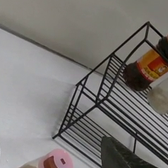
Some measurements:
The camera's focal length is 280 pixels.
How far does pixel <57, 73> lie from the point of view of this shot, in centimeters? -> Roughly 71.0 cm.
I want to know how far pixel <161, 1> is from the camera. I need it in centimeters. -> Roughly 69.8 cm.
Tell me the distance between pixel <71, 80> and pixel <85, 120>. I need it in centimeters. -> Roughly 11.8 cm.
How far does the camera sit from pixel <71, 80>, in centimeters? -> Roughly 73.0 cm.
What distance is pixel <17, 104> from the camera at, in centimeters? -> Roughly 56.7 cm.
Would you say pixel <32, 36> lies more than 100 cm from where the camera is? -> Nope.
